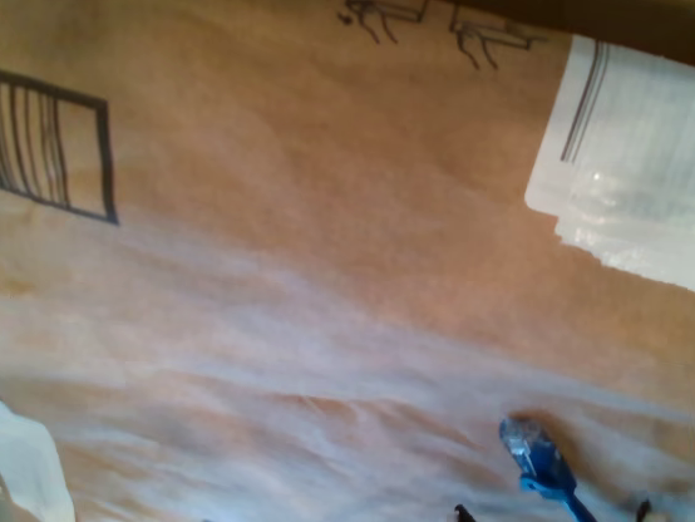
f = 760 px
Depth-wise, the surface at (409,487) or the surface at (412,316): which comes first?
The surface at (412,316).
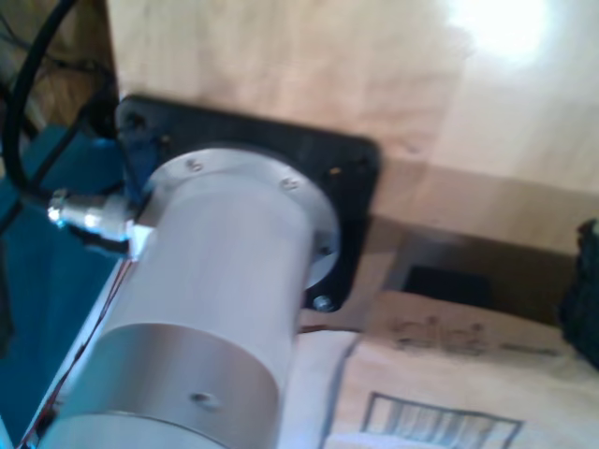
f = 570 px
Depth-wise, the surface at (182,245) or the surface at (185,345): which comes first?
The surface at (185,345).
